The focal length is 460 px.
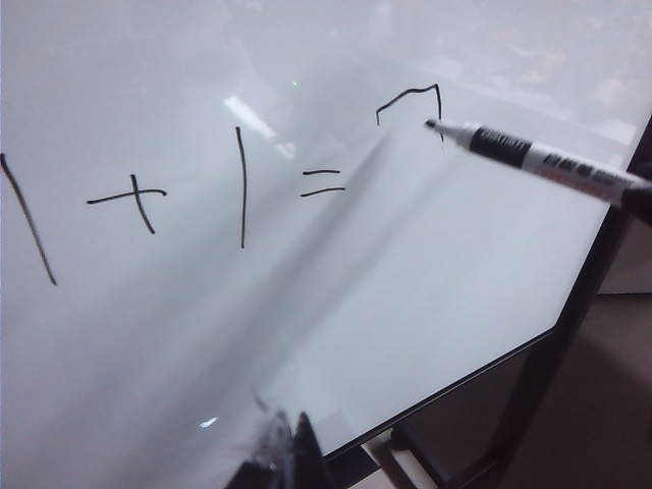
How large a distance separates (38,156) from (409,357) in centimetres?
34.7

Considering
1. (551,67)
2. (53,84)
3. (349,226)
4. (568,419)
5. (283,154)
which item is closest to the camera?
(53,84)

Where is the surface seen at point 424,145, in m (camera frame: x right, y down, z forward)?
(0.057, -0.064, 0.295)

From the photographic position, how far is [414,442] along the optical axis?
1.133 metres

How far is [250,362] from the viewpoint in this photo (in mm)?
316

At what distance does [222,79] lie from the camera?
20.5 centimetres

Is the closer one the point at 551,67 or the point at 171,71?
the point at 171,71

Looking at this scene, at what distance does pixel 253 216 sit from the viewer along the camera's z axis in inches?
9.93

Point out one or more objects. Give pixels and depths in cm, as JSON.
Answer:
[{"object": "dark stand leg", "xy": [531, 409], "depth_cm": 72.7}]

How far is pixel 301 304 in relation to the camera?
1.027ft

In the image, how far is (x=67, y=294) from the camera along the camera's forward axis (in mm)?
219

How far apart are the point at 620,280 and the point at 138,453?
1.702 m

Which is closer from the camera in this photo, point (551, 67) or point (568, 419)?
point (551, 67)

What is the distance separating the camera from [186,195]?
0.224 metres

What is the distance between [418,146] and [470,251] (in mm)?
137

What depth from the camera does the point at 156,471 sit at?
1.066 feet

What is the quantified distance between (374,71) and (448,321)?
0.889 ft

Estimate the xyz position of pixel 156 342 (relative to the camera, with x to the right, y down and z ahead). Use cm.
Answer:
(-10.1, 5.5, 26.3)
